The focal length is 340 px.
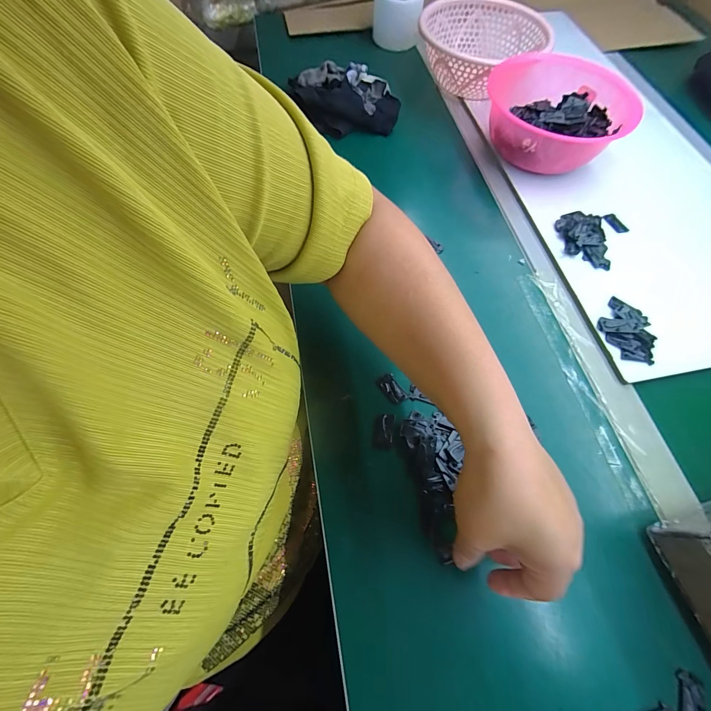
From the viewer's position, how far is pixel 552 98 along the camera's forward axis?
49.1cm

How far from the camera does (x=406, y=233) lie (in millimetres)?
249

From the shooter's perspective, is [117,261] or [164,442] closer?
[117,261]

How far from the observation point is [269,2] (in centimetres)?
68.8

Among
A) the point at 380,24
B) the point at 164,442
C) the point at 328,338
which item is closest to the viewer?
the point at 164,442

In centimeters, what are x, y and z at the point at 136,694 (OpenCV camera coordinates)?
(-11.0, 17.0, 16.8)

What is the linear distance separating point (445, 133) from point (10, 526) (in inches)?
24.55

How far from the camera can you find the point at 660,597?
0.277 metres

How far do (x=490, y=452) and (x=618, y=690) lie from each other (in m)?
0.231

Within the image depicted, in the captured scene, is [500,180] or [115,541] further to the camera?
[500,180]

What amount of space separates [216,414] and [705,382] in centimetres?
47.7

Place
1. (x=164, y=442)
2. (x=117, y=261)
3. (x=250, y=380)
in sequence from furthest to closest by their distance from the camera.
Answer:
(x=250, y=380) > (x=164, y=442) > (x=117, y=261)

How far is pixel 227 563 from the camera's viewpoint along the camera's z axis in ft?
0.641

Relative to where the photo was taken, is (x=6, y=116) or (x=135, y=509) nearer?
(x=6, y=116)

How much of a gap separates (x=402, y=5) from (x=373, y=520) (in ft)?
2.603

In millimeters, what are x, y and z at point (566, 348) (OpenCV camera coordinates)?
(235, -8, 375)

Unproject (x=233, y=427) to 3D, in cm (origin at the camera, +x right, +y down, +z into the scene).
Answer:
(-7.2, 4.3, 19.9)

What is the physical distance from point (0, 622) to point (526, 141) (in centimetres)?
59.9

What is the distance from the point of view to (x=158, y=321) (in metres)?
0.169

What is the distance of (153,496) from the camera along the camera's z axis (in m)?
0.169

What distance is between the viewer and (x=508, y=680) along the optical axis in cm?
26.0

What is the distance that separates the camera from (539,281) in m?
0.411

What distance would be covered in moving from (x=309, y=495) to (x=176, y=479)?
0.208 metres
